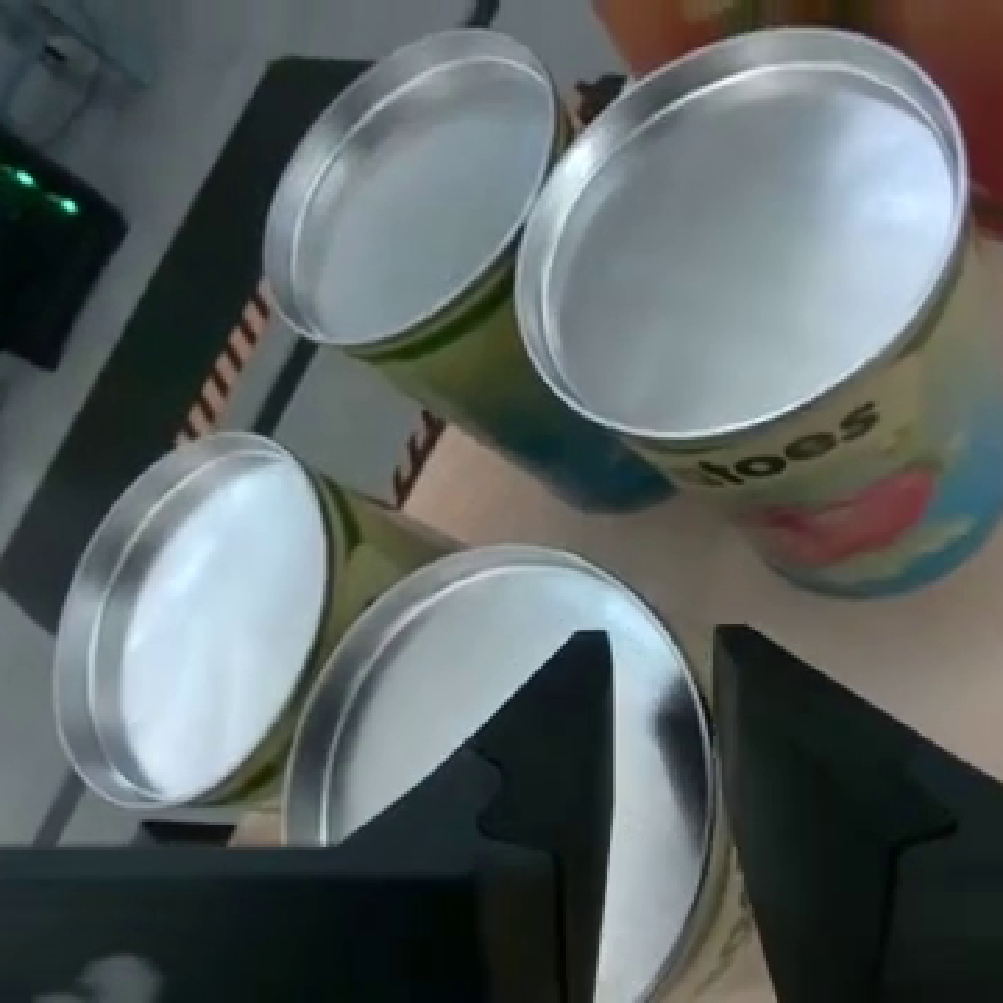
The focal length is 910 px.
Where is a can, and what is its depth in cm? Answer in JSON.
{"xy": [753, 305], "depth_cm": 12.5}
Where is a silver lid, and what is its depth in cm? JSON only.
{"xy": [748, 221], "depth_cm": 13.1}
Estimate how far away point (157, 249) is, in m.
2.25
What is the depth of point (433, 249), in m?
0.16
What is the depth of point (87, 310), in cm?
233.2
